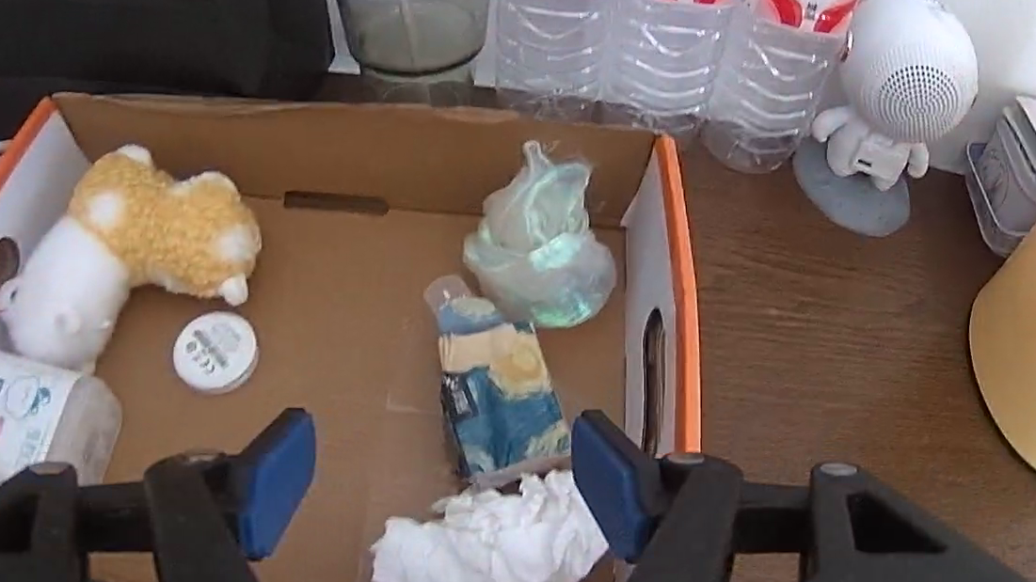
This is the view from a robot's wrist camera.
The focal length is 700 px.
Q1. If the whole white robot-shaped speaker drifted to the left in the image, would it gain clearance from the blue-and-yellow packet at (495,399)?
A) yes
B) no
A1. B

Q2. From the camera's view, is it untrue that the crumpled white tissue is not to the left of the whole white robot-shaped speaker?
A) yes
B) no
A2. A

